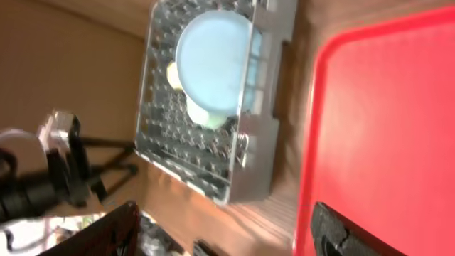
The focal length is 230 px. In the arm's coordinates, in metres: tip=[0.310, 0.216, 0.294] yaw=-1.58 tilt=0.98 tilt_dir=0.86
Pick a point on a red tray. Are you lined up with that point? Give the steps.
Red tray: pixel (378, 166)
Where the gripper would land if it went straight down: (403, 177)
Gap right in the picture ≈ -0.027 m
Gap up in the picture ≈ 0.012 m
Picture right, in the arm's axes = (cos(yaw), sin(yaw)) = (cos(-1.58), sin(-1.58)) = (-0.009, -1.000)
Picture up, in the arm's axes = (-sin(yaw), cos(yaw)) = (1.000, -0.009)
Move = gap right × picture right + gap up × picture up = -0.027 × (-0.009, -1.000) + 0.012 × (1.000, -0.009) = (0.012, 0.027) m
Target = tip + move = (0.310, 0.216) + (0.012, 0.027) = (0.322, 0.243) m
Distance to move = √(0.012² + 0.027²) = 0.030 m
Lined up (within 0.02 m)? 0.030 ≥ 0.02, so no
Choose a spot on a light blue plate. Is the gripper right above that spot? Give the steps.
Light blue plate: pixel (212, 45)
Where the gripper would land if it went straight down: (403, 177)
Gap right in the picture ≈ -0.240 m
Gap up in the picture ≈ 0.225 m
Picture right, in the arm's axes = (cos(yaw), sin(yaw)) = (cos(-1.58), sin(-1.58)) = (-0.009, -1.000)
Picture up, in the arm's axes = (-sin(yaw), cos(yaw)) = (1.000, -0.009)
Move = gap right × picture right + gap up × picture up = -0.240 × (-0.009, -1.000) + 0.225 × (1.000, -0.009) = (0.227, 0.238) m
Target = tip + move = (0.310, 0.216) + (0.227, 0.238) = (0.537, 0.454) m
Distance to move = √(0.227² + 0.238²) = 0.329 m
Lined up (within 0.02 m)? 0.329 ≥ 0.02, so no
